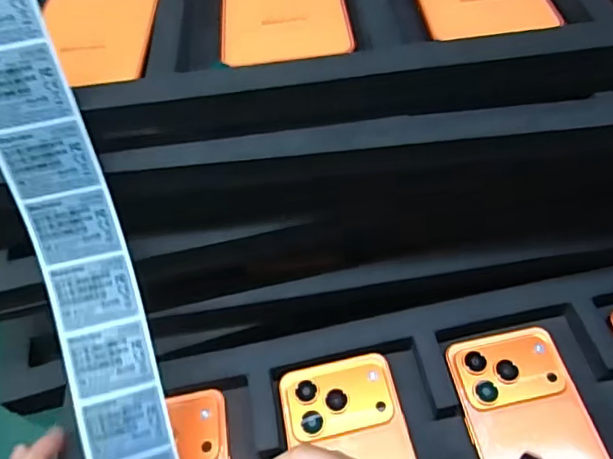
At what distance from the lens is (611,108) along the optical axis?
0.266 metres

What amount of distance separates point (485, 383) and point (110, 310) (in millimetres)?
239

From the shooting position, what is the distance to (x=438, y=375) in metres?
0.358

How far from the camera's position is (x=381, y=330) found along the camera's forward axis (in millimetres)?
379

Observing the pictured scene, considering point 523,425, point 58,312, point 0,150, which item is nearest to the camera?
point 0,150

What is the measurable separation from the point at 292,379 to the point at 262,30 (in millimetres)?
228

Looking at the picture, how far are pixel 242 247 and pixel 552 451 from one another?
0.231 m

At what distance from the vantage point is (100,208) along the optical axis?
0.281m

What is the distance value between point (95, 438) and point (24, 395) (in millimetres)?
115

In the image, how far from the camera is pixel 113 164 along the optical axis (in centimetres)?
27.3

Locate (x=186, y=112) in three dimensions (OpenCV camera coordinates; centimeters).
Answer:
(-5.9, -5.9, 26.6)

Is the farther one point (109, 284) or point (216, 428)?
point (216, 428)

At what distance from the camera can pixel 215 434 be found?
1.174 ft

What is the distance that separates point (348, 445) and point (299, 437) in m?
0.032

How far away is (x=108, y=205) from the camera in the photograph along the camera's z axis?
28.1cm

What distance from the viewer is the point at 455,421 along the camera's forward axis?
1.153ft

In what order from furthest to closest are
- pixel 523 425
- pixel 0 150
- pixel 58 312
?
pixel 523 425
pixel 58 312
pixel 0 150

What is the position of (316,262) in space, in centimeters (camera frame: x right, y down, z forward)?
(0.8, 2.2, 37.5)

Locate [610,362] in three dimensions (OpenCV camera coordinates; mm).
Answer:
(201, 87, 349)

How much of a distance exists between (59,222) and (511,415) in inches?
11.57

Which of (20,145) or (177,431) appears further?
(177,431)

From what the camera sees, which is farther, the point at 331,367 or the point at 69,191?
the point at 331,367

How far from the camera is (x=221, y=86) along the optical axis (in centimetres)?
26.5
